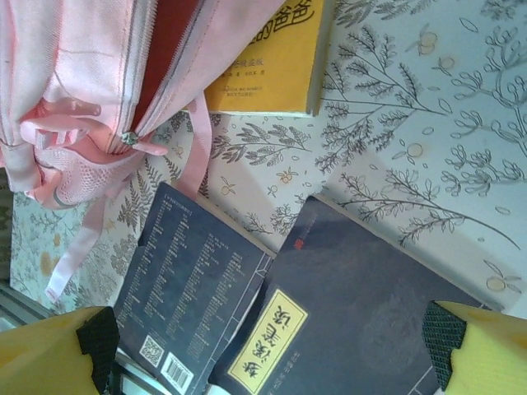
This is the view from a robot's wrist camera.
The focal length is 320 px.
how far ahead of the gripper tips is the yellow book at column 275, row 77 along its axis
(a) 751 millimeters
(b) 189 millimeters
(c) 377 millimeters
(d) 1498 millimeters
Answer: b
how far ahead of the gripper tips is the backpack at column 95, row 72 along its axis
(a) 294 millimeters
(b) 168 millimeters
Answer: b
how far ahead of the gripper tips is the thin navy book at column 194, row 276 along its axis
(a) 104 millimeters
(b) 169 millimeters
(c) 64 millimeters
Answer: b
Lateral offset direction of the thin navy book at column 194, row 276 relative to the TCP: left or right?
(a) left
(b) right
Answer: a
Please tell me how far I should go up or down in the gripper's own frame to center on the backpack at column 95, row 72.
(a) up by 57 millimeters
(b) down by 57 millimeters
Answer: a
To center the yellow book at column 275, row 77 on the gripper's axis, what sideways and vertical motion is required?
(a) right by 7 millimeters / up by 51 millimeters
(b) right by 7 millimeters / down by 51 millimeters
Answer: a
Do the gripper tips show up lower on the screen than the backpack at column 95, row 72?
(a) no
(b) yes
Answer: b
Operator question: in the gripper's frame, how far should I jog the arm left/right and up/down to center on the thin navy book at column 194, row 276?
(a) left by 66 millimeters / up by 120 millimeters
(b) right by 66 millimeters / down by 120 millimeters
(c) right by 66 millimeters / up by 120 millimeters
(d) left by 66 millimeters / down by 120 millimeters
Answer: d
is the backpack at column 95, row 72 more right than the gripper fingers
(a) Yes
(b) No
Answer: b
